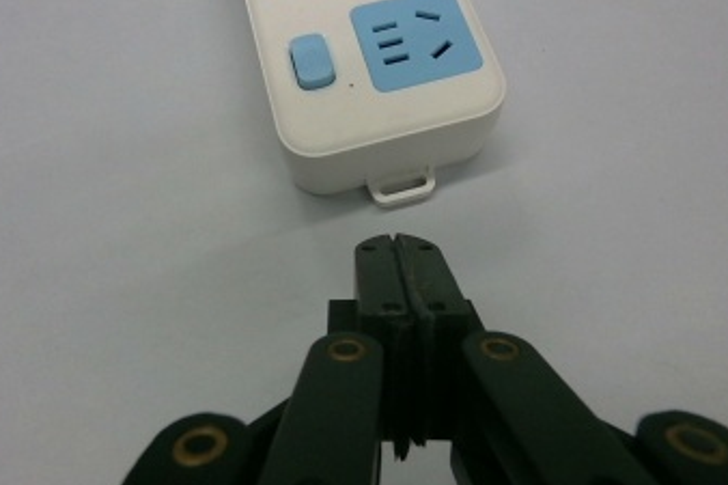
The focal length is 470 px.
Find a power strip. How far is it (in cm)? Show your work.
Position in the image: (384, 80)
Edges: (268, 94), (505, 94)
Apparent size = 505 − 268 = 237 px
Actual size ≈ 7.1 cm
Depth = focal length × actual size / apparent size = 470 × 7.1 / 237 = 14.1 cm
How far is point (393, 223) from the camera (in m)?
0.158
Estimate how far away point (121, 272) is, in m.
0.156
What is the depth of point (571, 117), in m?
0.169
